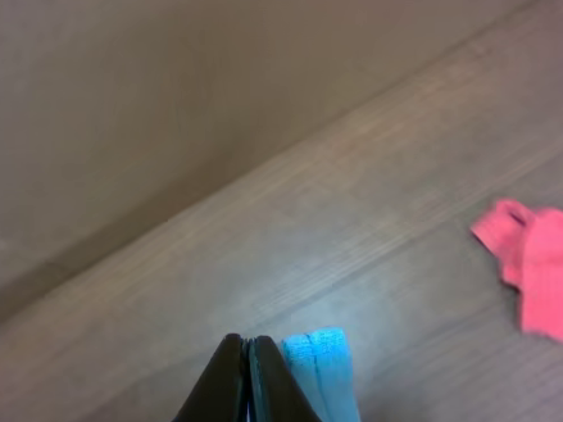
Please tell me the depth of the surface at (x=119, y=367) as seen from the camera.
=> 18.1 inches.
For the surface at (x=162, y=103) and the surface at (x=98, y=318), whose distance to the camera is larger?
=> The surface at (x=98, y=318).
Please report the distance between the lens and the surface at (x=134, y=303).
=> 19.0 inches.
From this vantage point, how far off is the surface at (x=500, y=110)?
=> 18.8 inches.
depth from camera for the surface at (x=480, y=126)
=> 18.8 inches.
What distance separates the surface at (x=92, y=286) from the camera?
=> 19.7 inches.
